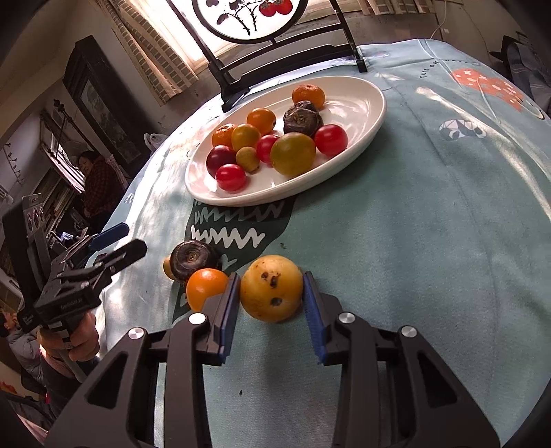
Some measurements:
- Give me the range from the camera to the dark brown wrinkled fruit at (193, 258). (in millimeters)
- 166 millimeters.
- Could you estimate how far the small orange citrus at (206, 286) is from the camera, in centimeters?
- Roughly 13.2 centimeters.
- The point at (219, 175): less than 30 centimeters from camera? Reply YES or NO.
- YES
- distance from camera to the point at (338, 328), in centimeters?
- It's roughly 7.4 centimeters from the lens.
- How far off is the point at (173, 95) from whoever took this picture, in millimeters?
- About 942 millimeters.
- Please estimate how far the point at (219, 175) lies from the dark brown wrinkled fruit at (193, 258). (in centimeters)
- Around 8.8 centimeters, point to point.
